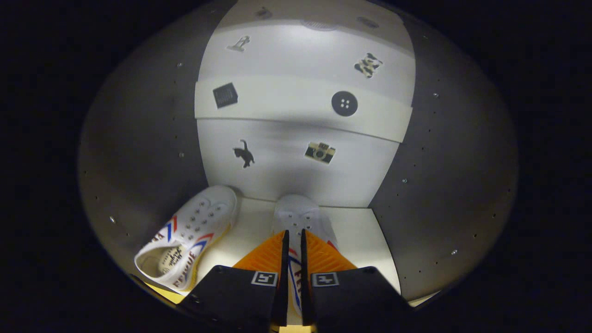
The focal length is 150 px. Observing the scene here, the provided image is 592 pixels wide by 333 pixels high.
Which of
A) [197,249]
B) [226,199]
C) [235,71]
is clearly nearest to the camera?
[197,249]

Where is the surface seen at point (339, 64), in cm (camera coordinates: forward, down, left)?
(15.1, -16.9, -5.5)

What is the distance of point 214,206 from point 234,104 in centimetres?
17.4

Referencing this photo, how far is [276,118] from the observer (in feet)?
0.653

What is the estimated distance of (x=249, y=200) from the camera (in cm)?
26.3

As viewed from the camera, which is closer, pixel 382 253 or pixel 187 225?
pixel 187 225

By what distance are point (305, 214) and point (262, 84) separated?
0.228m

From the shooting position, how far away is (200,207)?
18.0 cm

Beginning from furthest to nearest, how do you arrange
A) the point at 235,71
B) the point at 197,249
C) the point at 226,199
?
the point at 226,199, the point at 235,71, the point at 197,249

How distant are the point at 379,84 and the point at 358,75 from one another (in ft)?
0.118

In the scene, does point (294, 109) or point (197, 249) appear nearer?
point (197, 249)

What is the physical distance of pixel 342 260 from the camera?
0.088 m

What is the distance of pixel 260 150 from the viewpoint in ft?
0.747

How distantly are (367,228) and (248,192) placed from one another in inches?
9.17

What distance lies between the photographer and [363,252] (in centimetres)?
18.9

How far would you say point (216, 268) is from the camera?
6.2 cm

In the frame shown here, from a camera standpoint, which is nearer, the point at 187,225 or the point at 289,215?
the point at 187,225

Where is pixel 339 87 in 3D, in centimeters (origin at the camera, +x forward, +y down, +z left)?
(17.1, -13.4, -5.5)

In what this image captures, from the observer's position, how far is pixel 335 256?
9.4cm

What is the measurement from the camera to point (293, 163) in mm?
239

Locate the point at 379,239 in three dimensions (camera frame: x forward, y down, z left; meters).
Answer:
(0.211, 0.133, -0.136)

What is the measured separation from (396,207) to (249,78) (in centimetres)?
31.7

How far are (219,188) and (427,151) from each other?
331 mm
